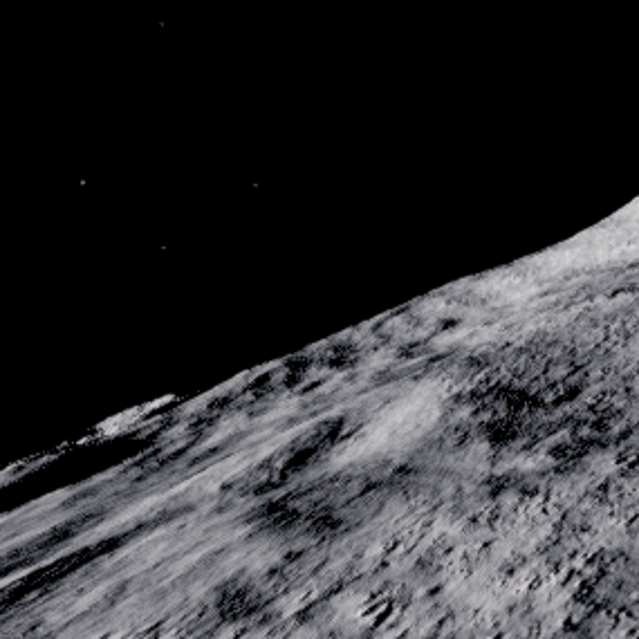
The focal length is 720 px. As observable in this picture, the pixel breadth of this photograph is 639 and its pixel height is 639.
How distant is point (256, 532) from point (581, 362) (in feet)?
87.2

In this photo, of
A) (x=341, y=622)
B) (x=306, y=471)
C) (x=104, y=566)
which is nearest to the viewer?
(x=341, y=622)

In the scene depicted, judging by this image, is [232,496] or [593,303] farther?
[593,303]

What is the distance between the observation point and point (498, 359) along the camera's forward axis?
66.0 metres

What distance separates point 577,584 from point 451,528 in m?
9.73

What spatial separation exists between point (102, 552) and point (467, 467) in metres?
32.0

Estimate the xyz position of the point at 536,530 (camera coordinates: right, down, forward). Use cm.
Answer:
(650, 633, 2257)

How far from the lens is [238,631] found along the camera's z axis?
2437cm

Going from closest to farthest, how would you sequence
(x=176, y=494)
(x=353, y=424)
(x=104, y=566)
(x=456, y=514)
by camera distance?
(x=456, y=514), (x=104, y=566), (x=353, y=424), (x=176, y=494)

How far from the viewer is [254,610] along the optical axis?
1023 inches

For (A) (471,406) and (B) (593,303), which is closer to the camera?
(A) (471,406)

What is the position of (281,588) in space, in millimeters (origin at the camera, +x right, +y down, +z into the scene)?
(-1515, 9993, 27519)

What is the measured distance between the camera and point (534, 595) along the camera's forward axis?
57.1 ft

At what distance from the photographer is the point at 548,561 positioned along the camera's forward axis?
1946cm

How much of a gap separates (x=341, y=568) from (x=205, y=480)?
46.7 meters

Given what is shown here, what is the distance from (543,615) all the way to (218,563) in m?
22.6

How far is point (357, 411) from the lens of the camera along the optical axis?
7273 centimetres

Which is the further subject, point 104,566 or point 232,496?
point 232,496

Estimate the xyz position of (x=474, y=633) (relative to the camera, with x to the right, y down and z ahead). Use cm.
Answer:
(335, 688, 1653)

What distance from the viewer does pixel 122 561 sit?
153 ft

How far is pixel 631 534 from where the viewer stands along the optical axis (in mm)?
19029

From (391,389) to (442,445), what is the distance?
35400 millimetres

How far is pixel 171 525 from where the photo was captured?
183ft
